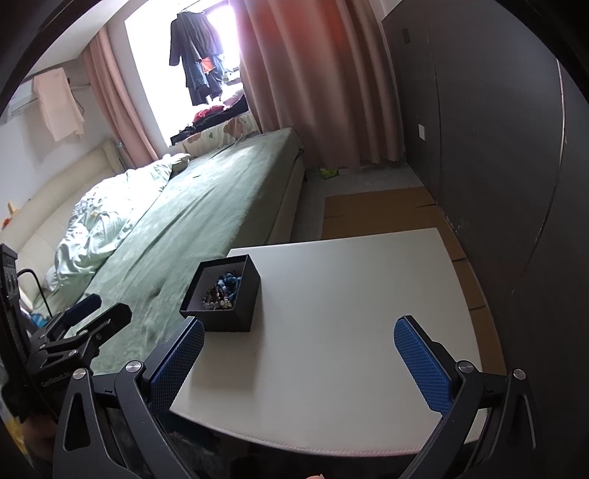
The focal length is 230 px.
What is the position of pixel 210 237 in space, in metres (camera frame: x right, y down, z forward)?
(-0.232, -0.047, 0.579)

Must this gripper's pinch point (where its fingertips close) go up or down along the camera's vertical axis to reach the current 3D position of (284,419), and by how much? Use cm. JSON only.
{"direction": "down", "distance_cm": 15.6}

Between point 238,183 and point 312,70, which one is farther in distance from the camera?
point 312,70

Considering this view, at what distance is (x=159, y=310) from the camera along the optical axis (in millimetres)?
411

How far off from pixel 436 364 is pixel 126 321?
0.195 metres

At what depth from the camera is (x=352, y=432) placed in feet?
0.614

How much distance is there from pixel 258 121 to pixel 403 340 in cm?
180.0

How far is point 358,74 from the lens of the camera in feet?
3.644

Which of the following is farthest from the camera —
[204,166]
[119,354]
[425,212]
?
[204,166]

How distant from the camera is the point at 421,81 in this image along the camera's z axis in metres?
0.790

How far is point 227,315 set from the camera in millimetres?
300

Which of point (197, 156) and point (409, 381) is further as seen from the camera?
point (197, 156)

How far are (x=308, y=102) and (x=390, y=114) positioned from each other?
0.576 m

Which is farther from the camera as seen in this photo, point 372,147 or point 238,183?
point 372,147

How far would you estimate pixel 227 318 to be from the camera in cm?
30.6

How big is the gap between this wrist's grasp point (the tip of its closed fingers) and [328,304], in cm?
20.8

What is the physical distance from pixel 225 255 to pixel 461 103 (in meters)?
0.970

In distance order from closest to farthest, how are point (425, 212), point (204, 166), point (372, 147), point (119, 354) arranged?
point (119, 354), point (425, 212), point (204, 166), point (372, 147)

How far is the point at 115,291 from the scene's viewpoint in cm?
52.5

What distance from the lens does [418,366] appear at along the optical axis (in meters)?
0.077

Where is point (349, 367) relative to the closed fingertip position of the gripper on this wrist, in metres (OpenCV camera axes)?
(0.063, 0.101, 0.120)

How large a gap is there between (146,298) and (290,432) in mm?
443

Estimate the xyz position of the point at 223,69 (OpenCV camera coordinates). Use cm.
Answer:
(-76.1, -191.2, 167.9)

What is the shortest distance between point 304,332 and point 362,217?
995 mm

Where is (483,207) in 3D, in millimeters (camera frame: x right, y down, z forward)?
(678, -174, 609)

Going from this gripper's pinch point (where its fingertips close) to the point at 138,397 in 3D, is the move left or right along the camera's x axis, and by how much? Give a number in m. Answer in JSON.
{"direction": "left", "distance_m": 0.050}

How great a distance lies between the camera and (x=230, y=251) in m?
0.496
